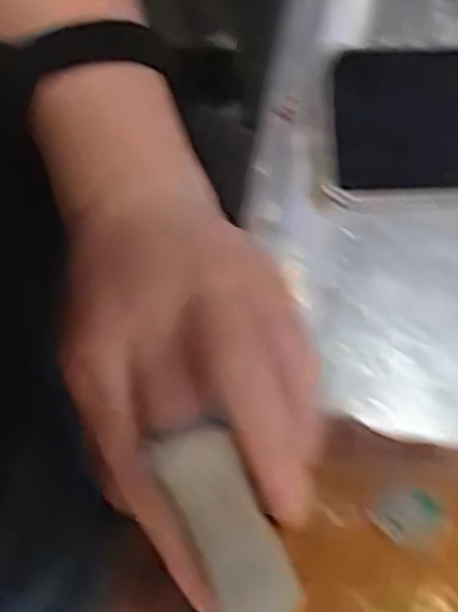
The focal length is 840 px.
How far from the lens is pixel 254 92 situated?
77.6 centimetres

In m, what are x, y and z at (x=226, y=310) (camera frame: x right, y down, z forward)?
(0.000, 0.001, 0.260)

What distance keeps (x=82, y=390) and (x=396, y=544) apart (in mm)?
104

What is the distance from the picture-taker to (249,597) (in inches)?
9.49

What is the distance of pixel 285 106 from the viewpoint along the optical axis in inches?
14.78

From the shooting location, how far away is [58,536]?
14.50 inches

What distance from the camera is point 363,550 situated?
243mm

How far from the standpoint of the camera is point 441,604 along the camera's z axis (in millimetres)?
232

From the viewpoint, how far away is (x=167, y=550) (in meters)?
0.257

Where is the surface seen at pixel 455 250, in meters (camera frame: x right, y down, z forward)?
(0.100, -0.024, 0.360)

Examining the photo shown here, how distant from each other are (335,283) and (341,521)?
5.41 inches

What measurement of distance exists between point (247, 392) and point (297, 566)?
0.050 meters

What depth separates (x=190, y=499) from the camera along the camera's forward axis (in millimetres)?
249

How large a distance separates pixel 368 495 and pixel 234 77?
0.588m

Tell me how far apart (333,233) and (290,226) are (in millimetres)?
19

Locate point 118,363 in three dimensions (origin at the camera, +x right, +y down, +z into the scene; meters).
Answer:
(-0.032, 0.016, 0.264)

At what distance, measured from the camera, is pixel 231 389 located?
0.832 ft

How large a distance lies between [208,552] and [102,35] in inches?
8.24
